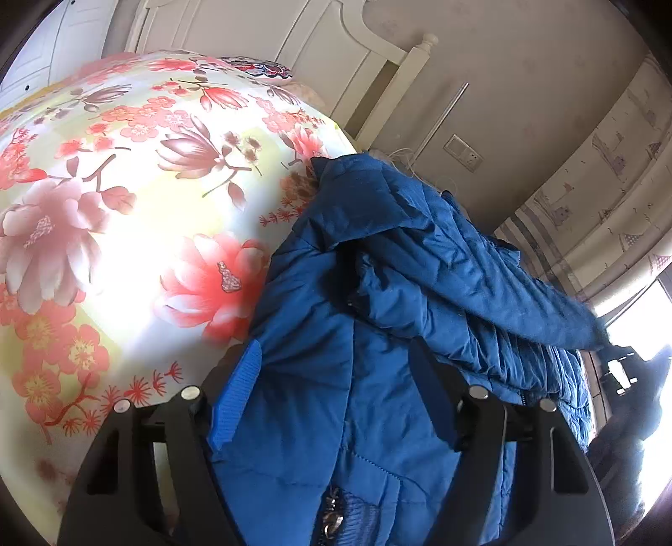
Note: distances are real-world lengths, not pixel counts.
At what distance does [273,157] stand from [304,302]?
0.528ft

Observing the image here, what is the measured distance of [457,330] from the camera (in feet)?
0.536

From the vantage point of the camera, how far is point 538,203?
730 millimetres

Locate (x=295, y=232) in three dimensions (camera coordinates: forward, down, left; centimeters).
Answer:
(17.0, -2.9, 2.6)

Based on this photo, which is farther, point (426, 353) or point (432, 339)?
point (432, 339)

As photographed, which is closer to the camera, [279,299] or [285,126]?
[279,299]

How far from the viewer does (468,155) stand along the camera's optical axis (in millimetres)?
920

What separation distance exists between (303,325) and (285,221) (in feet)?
0.338

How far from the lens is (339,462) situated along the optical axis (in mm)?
100

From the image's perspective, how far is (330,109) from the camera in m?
0.888

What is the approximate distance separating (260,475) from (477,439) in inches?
3.49

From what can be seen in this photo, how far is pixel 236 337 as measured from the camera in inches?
5.33

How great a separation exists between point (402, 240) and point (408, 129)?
3.215ft

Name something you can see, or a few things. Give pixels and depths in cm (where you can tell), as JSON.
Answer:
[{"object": "blue padded jacket", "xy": [378, 294], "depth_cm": 14.6}, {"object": "white headboard", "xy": [336, 55], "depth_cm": 72.6}, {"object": "patterned curtain", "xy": [609, 168]}, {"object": "floral bed sheet", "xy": [126, 210], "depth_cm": 10.7}, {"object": "wall socket", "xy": [462, 153], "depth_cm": 92.4}, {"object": "bedpost", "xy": [416, 72], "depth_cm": 70.9}]

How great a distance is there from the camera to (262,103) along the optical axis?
0.803 feet

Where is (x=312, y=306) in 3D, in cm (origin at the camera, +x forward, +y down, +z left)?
(14.4, 1.7, 1.3)

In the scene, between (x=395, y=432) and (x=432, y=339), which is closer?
(x=395, y=432)

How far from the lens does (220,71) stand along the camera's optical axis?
9.29 inches
